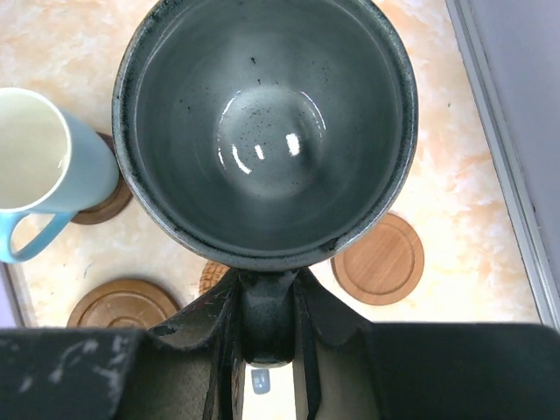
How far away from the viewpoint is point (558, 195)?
33.8cm

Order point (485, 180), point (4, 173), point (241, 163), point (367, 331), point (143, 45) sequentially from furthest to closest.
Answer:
point (485, 180) → point (4, 173) → point (241, 163) → point (143, 45) → point (367, 331)

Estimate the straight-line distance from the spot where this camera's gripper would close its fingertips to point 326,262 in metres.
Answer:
0.196

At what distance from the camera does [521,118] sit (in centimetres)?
34.6

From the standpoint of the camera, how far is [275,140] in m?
0.118

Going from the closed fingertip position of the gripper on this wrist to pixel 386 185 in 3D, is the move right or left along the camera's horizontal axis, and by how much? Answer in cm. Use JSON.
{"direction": "right", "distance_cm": 3.2}

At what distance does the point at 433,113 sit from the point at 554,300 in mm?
225

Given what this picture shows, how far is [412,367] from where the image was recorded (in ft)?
0.103

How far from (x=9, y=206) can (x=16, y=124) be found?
0.211 ft

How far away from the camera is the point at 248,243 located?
0.318ft

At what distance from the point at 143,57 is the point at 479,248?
35.4 centimetres

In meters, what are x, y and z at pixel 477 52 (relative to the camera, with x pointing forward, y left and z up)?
(0.353, -0.206, 0.168)

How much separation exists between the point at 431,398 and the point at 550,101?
396 millimetres

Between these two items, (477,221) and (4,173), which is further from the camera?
(477,221)

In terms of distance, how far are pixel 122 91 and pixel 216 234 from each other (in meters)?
0.045

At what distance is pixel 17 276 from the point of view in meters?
0.322

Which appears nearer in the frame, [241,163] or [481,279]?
[241,163]

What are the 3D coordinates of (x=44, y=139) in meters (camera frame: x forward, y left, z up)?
(0.276, 0.192, 0.060)

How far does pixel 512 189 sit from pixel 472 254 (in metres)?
0.078

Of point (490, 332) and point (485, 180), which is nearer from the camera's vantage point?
point (490, 332)

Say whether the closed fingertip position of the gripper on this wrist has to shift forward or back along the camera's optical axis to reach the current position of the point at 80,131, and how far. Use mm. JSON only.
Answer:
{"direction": "forward", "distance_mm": 94}

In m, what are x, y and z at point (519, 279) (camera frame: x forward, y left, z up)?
(0.342, -0.242, -0.067)

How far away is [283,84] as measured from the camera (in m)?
0.115

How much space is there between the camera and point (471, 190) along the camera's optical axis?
1.133ft

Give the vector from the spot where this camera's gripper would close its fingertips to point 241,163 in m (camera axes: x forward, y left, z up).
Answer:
(-0.032, 0.010, 0.037)

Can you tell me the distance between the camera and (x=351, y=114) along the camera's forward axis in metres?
0.109

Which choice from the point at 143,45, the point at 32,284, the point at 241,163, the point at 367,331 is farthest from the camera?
the point at 32,284
